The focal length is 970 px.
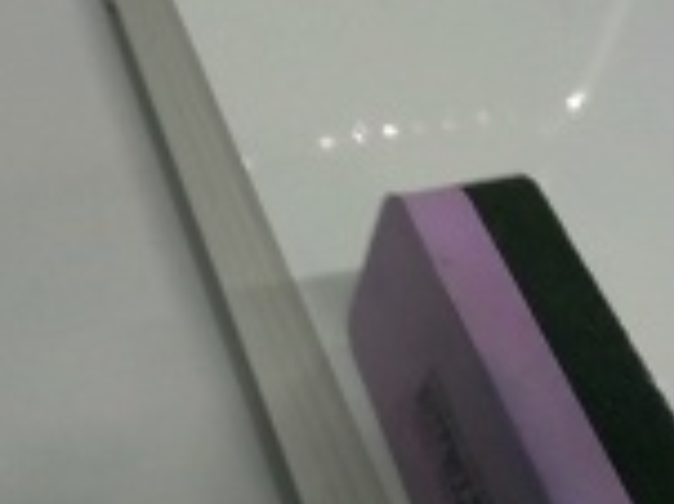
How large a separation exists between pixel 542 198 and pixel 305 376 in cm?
6.4

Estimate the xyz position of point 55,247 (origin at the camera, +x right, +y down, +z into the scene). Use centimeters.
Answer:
(-6.7, -0.1, 22.8)

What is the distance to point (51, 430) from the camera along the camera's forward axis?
0.654 ft

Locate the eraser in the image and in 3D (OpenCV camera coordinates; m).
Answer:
(586, 488), at (0.036, 0.035, 0.145)

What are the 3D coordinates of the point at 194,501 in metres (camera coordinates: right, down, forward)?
(-0.029, 0.050, 0.195)

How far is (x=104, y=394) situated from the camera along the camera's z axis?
0.677 ft

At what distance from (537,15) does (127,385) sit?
0.177m

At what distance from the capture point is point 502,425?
15.4 centimetres

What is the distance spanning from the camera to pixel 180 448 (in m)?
0.201

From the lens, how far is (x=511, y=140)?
0.876ft

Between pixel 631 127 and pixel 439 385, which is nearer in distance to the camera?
pixel 439 385

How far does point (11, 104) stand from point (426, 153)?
0.366ft

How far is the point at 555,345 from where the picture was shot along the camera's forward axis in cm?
16.0

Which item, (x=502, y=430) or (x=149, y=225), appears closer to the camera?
(x=502, y=430)

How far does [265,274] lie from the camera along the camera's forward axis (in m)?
0.225

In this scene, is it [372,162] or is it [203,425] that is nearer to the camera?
[203,425]

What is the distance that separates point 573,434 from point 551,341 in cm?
1.7

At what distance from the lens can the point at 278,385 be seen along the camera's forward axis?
20.6cm
